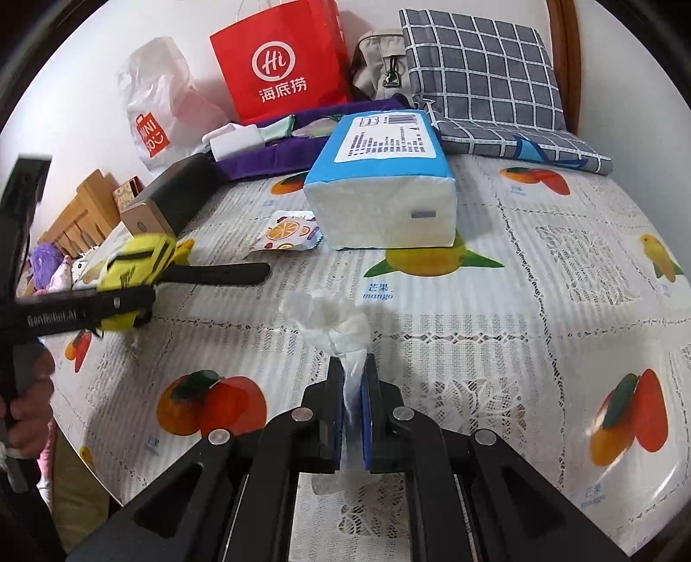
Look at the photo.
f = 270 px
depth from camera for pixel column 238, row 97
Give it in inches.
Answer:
roughly 15.3 in
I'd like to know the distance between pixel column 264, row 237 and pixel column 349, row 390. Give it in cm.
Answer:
roughly 16.2 cm
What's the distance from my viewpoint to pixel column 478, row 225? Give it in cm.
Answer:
roughly 17.8 cm
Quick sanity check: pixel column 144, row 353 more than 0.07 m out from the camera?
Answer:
yes
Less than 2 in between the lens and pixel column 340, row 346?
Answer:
no
